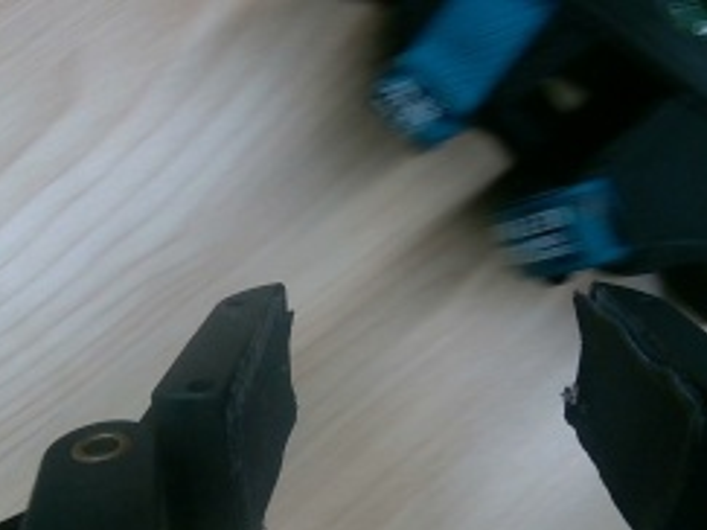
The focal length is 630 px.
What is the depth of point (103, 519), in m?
0.063
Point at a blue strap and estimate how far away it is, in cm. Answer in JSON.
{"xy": [560, 240], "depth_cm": 16.1}
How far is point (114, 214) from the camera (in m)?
0.195
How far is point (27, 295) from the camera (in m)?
0.192
